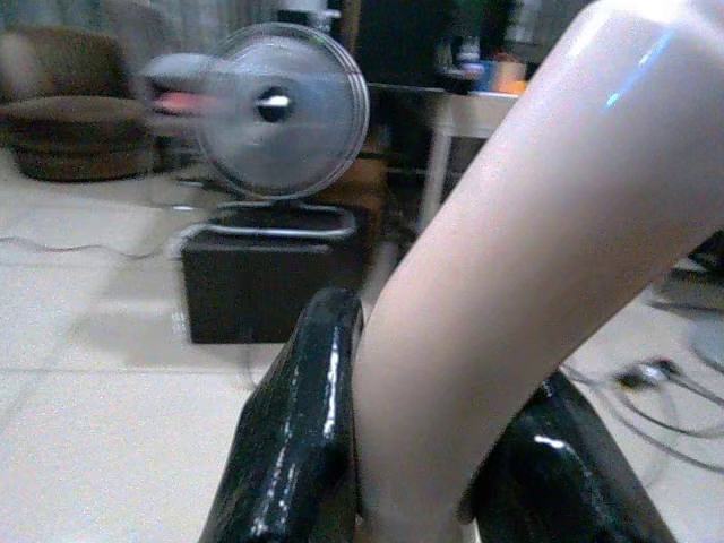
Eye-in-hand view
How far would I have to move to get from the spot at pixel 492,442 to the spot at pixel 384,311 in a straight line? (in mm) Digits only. 23
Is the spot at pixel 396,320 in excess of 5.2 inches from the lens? No.
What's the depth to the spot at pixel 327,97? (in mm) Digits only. 1089
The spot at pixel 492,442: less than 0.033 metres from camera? No.
